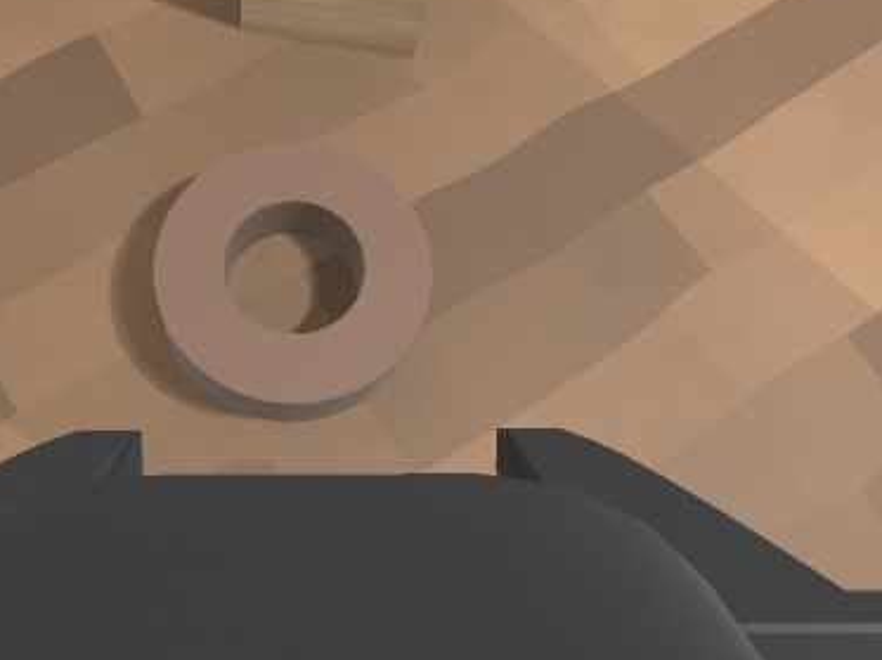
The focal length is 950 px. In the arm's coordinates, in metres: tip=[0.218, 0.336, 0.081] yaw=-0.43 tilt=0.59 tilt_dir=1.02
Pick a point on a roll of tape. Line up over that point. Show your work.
Roll of tape: at (299, 206)
Spot straight below the gripper: (299, 509)
Gap right in the picture ≈ -0.001 m
Gap up in the picture ≈ 0.068 m
Picture right, in the arm's axes = (cos(yaw), sin(yaw)) = (cos(-0.43), sin(-0.43)) = (0.909, -0.417)
Picture up, in the arm's axes = (-sin(yaw), cos(yaw)) = (0.417, 0.909)
Move = gap right × picture right + gap up × picture up = -0.001 × (0.909, -0.417) + 0.068 × (0.417, 0.909) = (0.027, 0.062) m
Goal = tip + move = (0.218, 0.336) + (0.027, 0.062) = (0.245, 0.398) m
Length of the move = √(0.027² + 0.062²) = 0.068 m
Lined up before moving (within 0.02 m)? 0.068 ≥ 0.02, so no
